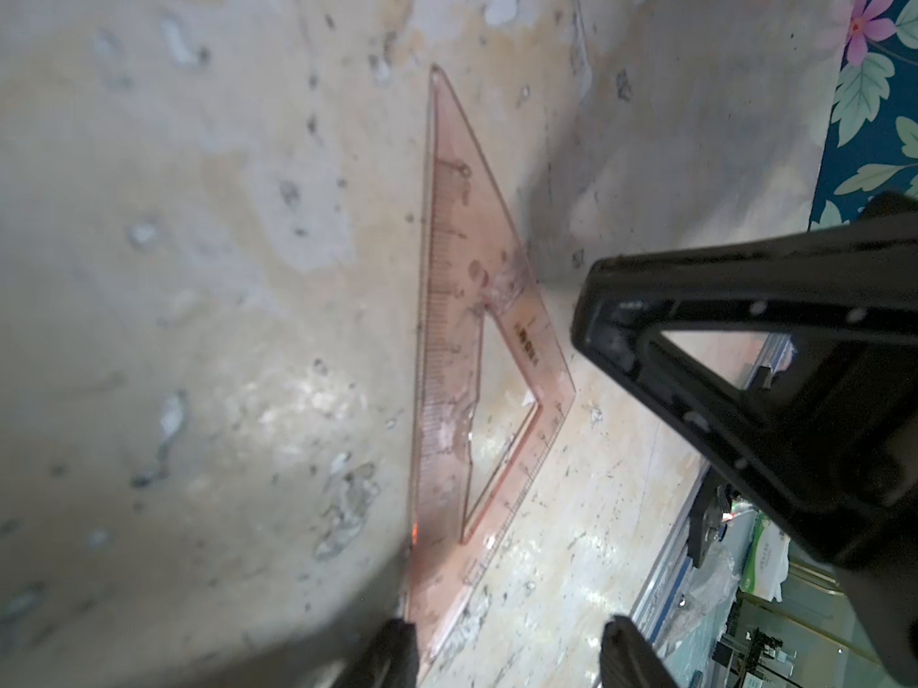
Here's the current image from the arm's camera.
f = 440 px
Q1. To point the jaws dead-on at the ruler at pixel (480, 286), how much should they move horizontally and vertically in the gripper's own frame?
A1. You'd move 0.3 in to the left and 2.6 in up.

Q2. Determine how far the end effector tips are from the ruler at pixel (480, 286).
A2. That's about 2.8 in.

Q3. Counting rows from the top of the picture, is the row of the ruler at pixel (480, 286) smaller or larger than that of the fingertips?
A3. The row number is smaller for the ruler at pixel (480, 286).

